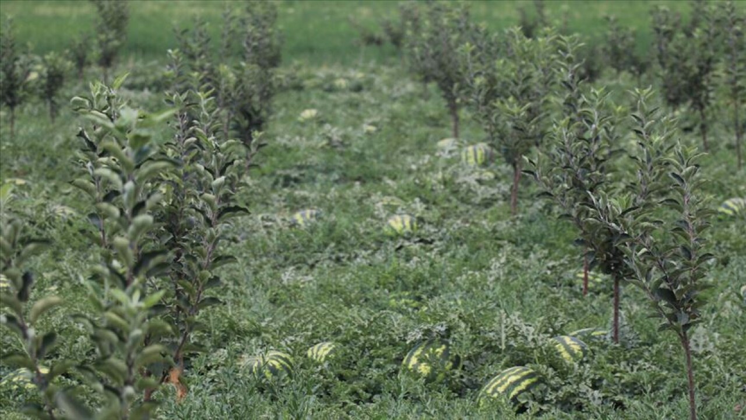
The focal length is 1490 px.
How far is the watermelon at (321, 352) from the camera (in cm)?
1072.7
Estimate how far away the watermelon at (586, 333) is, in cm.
1139.8
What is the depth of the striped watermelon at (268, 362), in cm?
1023.4
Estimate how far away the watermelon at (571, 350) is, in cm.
1075.0
